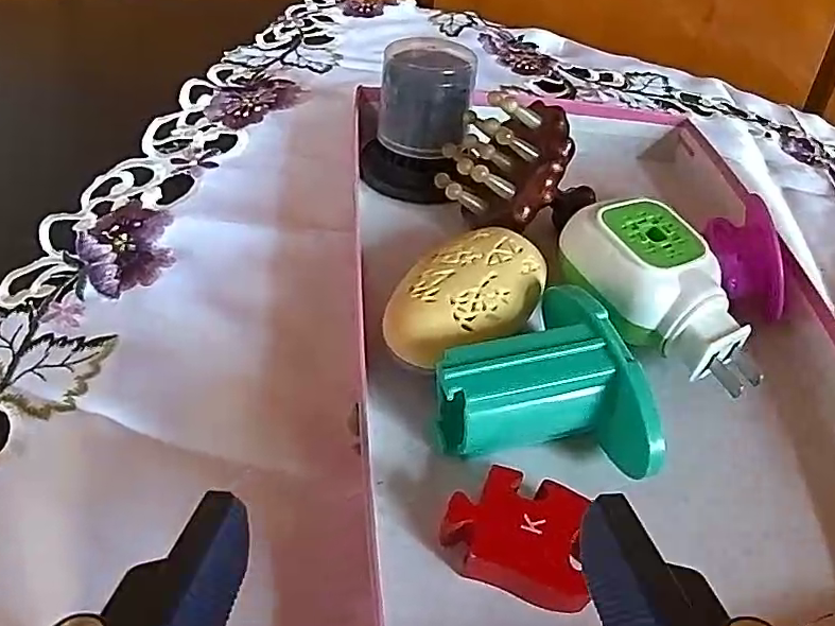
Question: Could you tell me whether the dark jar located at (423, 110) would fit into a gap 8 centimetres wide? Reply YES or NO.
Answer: YES

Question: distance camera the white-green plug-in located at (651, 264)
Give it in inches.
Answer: The depth is 8.5 inches.

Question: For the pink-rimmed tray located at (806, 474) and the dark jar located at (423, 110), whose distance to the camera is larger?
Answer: The farther one is the dark jar.

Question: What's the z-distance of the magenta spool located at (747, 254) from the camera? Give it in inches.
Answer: Roughly 9.5 inches.

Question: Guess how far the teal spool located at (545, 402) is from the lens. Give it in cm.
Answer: The depth is 18.9 centimetres.

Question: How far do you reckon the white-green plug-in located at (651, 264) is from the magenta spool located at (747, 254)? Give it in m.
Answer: Straight line: 0.059 metres.

